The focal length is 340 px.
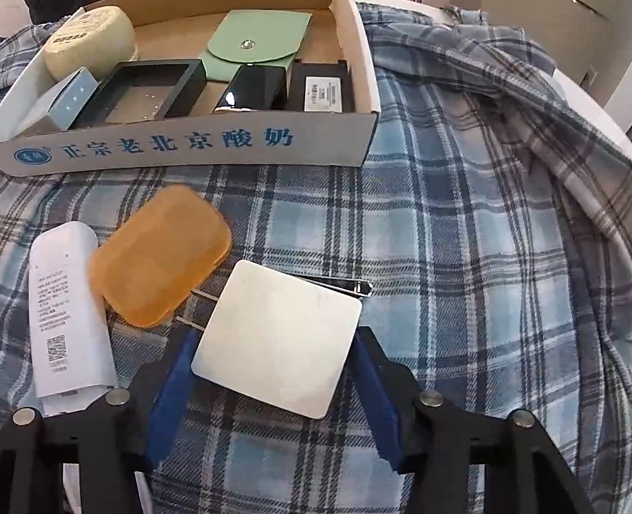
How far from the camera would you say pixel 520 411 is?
70 mm

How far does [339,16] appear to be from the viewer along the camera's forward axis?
0.205 meters

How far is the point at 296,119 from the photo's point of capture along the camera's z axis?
0.135m

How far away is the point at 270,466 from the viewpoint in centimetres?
10.9

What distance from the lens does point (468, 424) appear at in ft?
0.232

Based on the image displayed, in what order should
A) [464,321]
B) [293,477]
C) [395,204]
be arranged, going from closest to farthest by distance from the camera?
[293,477] < [464,321] < [395,204]

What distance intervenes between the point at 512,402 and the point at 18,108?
0.345 metres

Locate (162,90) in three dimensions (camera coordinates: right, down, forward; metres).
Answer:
(-0.098, -0.110, 0.184)

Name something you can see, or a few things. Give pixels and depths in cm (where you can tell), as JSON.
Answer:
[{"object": "metal clip", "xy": [343, 286]}, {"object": "white square plate", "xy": [278, 340], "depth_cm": 10.8}, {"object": "orange translucent lid", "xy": [160, 259], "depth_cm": 12.2}]

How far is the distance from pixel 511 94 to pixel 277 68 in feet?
0.453

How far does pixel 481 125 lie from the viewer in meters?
0.189

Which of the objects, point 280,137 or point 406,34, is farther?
point 406,34

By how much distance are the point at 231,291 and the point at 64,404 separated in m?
0.086

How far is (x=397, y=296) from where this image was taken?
14.0 cm

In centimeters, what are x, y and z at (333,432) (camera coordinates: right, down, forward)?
(0.8, 6.7, 11.7)

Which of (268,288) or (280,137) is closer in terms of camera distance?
(268,288)

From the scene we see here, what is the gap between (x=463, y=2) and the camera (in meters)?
0.949
